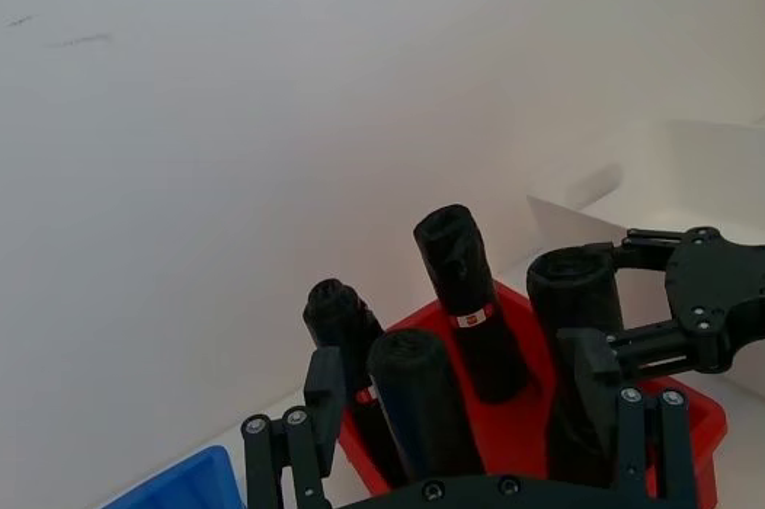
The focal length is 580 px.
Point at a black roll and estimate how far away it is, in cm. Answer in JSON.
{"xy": [409, 359], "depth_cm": 27.3}
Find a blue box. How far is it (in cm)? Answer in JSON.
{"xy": [195, 493], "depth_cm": 38.7}
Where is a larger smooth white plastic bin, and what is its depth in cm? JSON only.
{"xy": [761, 183], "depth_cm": 52.8}
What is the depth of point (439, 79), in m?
0.558
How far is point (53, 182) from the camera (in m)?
0.418
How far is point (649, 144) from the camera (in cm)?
61.0
